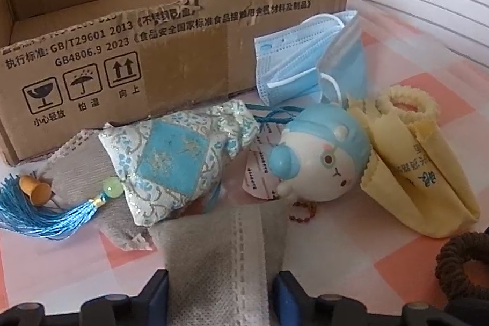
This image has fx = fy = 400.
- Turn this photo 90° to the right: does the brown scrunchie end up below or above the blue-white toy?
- below
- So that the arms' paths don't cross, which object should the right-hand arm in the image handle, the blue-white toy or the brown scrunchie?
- the brown scrunchie
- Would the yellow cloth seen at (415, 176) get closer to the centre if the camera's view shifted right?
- yes
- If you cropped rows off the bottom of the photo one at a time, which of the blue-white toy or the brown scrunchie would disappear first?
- the brown scrunchie
